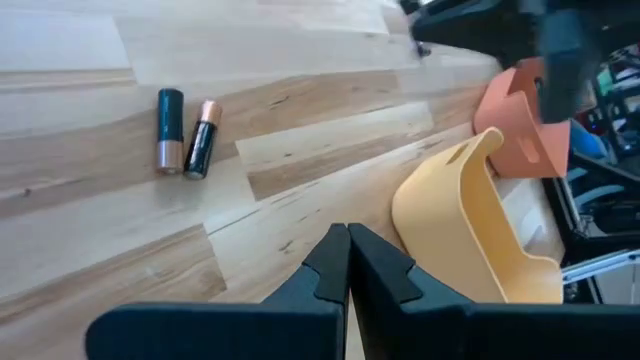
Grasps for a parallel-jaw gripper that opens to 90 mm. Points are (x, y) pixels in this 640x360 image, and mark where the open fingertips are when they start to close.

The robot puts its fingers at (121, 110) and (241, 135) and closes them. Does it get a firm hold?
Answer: Yes

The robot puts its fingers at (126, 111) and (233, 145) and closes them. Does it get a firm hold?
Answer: Yes

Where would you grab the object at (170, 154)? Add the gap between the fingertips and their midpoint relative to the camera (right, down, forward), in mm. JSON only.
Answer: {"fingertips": [[132, 125], [229, 148]], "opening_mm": 57, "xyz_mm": [-84, -27, 197]}

